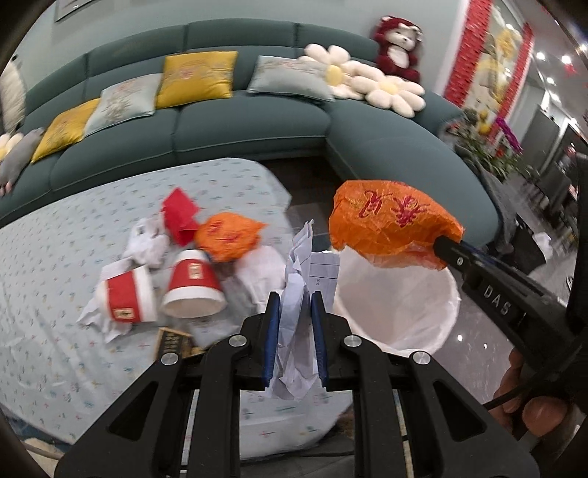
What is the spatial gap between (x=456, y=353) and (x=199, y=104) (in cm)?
160.3

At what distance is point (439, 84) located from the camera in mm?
1159

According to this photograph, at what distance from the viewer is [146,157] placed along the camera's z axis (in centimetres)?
73.2

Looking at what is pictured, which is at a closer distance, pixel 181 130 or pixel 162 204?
pixel 162 204

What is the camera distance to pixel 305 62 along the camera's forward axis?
38.87 inches

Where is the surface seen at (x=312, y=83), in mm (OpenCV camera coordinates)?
(90, -780, 939)

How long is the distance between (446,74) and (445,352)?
1854mm

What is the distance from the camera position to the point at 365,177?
753mm

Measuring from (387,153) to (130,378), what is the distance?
3.026 ft

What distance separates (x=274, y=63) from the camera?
3.114ft

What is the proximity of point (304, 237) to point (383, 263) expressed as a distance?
0.275 feet

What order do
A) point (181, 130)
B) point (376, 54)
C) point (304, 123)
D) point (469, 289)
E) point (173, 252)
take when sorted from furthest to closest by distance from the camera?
point (376, 54)
point (304, 123)
point (181, 130)
point (173, 252)
point (469, 289)

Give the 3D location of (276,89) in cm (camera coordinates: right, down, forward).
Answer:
(-9.1, -73.1, 93.2)

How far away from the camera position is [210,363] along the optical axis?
64mm

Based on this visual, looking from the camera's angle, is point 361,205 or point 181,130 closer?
point 361,205

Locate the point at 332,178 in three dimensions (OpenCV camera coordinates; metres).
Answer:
(0.216, -0.355, 1.273)

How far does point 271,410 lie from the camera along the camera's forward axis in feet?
0.699

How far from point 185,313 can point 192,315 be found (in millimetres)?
11

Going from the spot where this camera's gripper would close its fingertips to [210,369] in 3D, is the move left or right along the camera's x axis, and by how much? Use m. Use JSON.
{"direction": "left", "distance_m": 0.027}

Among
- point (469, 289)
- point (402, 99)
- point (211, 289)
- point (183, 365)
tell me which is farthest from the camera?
point (402, 99)

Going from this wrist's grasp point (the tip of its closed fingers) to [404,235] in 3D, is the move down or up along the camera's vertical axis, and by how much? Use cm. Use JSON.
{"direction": "up", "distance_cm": 3.8}

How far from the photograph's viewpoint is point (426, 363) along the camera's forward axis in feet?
0.201

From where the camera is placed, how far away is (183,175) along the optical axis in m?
0.465

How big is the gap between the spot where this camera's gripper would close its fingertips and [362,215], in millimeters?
106

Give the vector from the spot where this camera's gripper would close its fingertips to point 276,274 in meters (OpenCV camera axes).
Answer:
(-0.026, 0.015, 0.186)

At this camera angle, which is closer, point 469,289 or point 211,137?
point 469,289

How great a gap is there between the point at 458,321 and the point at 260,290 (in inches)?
38.40
